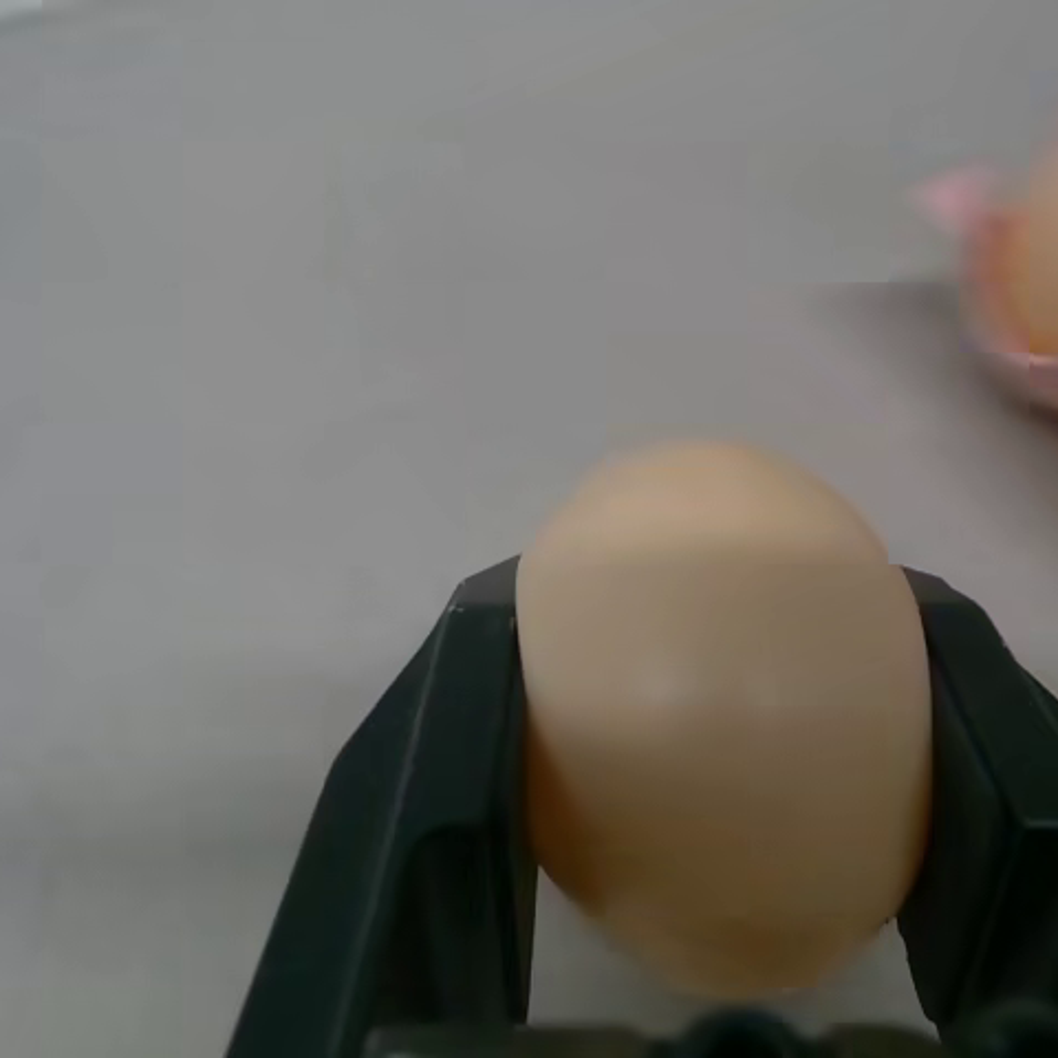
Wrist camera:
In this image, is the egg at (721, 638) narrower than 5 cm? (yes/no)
Yes
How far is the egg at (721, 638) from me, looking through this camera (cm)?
6.6 cm
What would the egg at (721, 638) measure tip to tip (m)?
0.048 m
